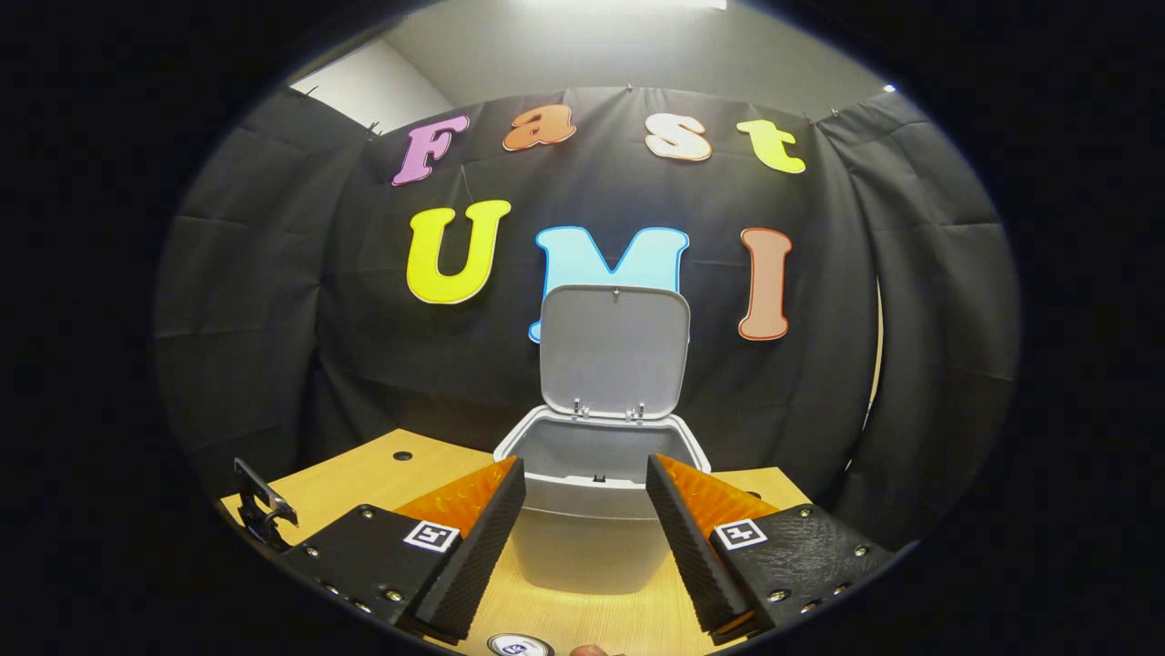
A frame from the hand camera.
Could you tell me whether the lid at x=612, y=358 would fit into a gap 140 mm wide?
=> No
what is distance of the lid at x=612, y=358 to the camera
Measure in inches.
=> 14.9 in
